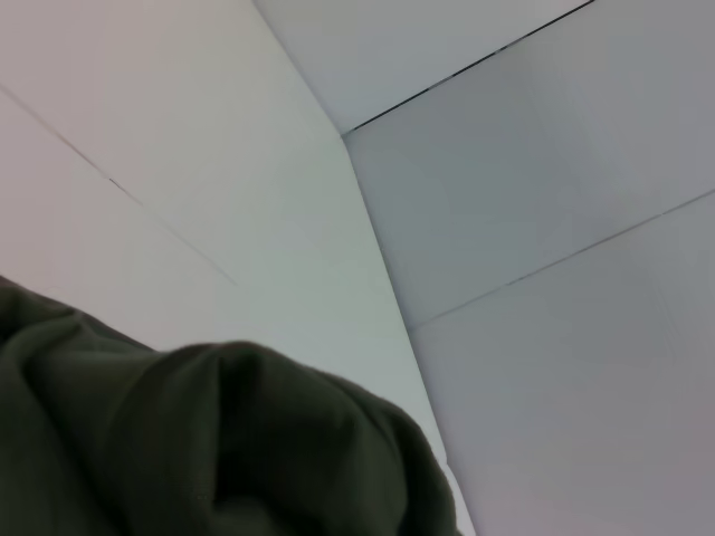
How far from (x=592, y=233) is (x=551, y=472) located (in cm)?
30.4

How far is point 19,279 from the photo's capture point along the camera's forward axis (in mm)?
243

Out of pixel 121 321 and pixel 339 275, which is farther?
pixel 339 275

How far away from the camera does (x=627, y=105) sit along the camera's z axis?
3.026ft

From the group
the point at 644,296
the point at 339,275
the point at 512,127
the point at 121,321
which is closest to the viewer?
the point at 121,321

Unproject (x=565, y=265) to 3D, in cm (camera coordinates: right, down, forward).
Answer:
(27.2, -1.0, 86.3)

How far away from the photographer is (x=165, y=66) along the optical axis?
0.49 meters

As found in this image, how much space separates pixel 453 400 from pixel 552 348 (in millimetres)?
135

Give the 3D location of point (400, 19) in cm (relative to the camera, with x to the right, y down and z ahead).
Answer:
(7.2, -36.1, 97.5)

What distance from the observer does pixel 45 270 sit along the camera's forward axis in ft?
0.85

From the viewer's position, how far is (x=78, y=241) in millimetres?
288

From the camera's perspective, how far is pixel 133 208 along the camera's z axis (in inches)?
13.64

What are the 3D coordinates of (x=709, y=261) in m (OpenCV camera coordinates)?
(0.414, -0.013, 0.791)

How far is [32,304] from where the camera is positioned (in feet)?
0.76

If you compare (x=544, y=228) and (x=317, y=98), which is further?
(x=317, y=98)

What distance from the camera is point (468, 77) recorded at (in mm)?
1059

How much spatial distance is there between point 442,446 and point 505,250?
275mm

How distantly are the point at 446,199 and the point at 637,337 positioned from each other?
32.9 centimetres

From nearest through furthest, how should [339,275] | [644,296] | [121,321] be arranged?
[121,321]
[339,275]
[644,296]

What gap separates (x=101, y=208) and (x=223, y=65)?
359 mm

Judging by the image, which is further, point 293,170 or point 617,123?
point 617,123

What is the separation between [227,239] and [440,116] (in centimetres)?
67.9

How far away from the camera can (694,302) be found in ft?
2.55
